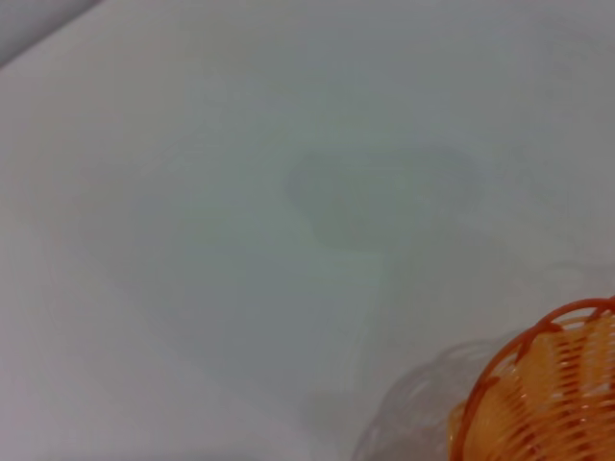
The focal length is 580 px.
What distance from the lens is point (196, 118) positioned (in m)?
0.323

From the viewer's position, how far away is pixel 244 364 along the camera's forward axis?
252 mm

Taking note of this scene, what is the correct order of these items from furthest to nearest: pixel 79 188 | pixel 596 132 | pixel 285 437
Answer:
pixel 596 132
pixel 79 188
pixel 285 437

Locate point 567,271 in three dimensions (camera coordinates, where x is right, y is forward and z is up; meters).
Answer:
(0.132, 0.293, -0.019)

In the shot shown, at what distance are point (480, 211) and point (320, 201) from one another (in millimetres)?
84

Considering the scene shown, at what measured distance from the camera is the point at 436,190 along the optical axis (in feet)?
1.023

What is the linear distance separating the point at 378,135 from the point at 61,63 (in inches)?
7.27

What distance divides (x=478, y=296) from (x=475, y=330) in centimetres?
1.8

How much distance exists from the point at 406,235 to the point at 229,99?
12.7cm

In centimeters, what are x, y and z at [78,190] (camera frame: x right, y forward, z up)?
(-11.1, 29.3, 2.1)

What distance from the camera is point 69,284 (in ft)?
0.871

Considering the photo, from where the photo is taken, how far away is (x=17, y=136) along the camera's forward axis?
307 mm

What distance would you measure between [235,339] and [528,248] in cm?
15.4

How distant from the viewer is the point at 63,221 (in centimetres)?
28.3

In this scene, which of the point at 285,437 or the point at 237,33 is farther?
the point at 237,33

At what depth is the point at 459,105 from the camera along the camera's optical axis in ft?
1.137

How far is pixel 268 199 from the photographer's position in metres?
0.299

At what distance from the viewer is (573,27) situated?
1.292 ft

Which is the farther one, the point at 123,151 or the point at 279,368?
the point at 123,151

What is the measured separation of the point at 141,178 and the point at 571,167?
0.233m

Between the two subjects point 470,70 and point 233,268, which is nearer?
point 233,268

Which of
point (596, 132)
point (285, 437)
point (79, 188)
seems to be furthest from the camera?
point (596, 132)

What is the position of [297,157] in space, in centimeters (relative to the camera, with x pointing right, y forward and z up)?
(-0.2, 31.5, 4.1)
